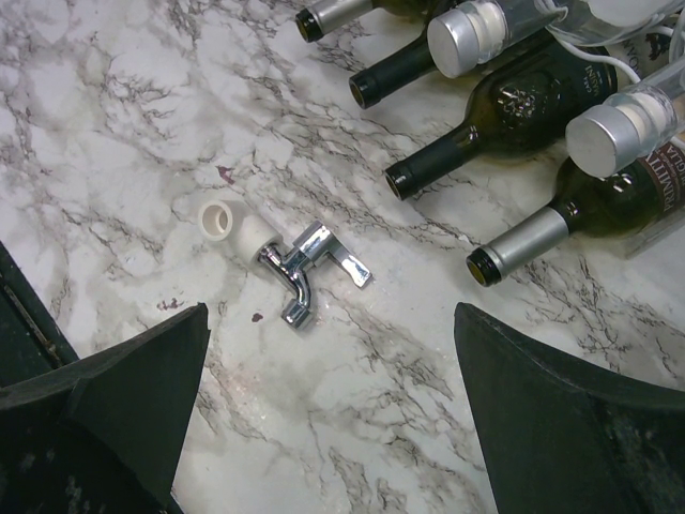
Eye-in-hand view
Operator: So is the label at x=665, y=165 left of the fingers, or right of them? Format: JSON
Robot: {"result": "right"}
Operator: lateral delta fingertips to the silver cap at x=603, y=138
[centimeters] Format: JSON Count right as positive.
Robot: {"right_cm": 12.4}
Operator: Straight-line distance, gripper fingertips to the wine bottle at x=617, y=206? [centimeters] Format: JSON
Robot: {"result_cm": 23.8}
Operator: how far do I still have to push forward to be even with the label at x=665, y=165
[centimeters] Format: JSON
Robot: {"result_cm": 13.7}
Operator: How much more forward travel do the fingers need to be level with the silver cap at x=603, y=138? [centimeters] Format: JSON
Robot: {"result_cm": 8.3}
